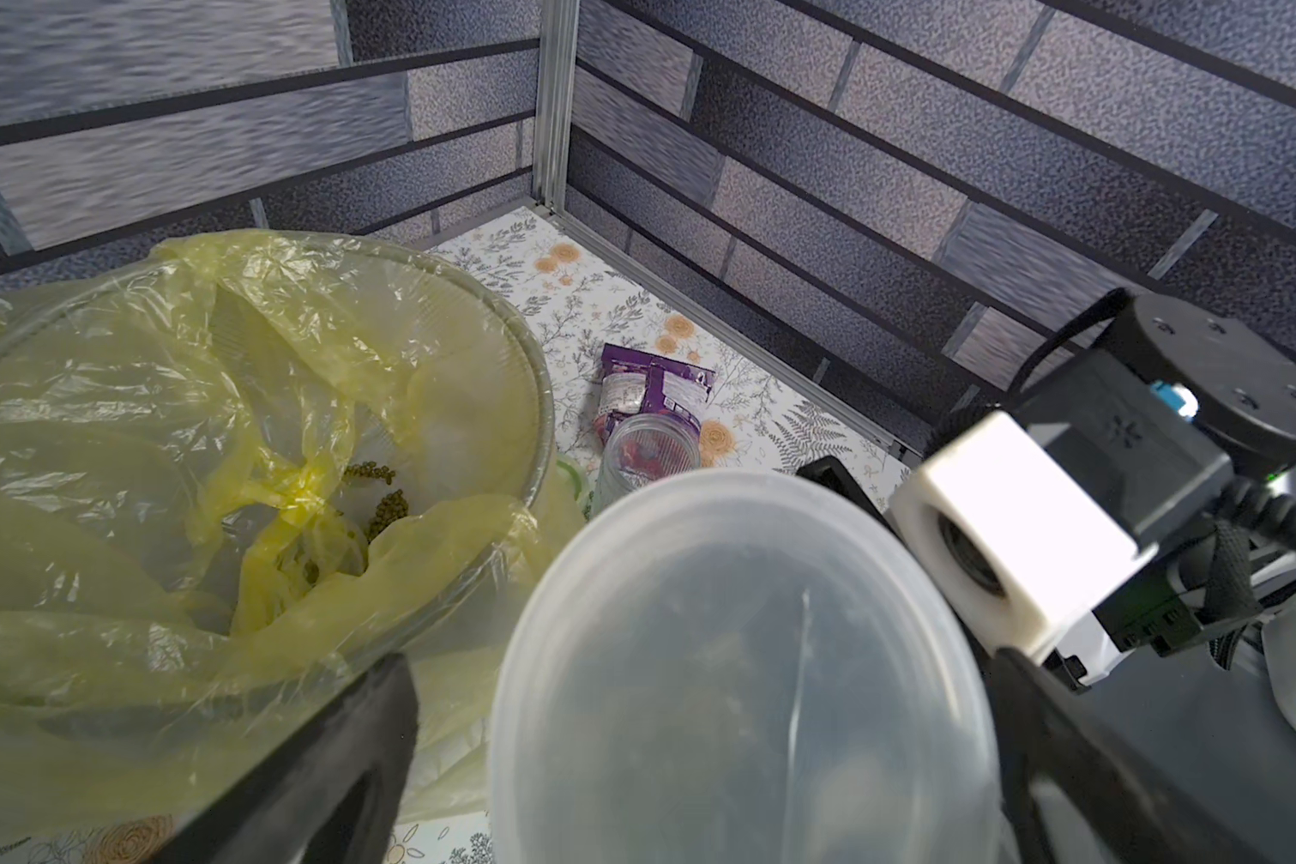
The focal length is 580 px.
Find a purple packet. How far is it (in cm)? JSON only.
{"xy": [652, 383], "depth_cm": 62.8}
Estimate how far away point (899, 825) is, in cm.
8.2
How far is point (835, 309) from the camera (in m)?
0.757
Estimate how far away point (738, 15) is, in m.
0.654
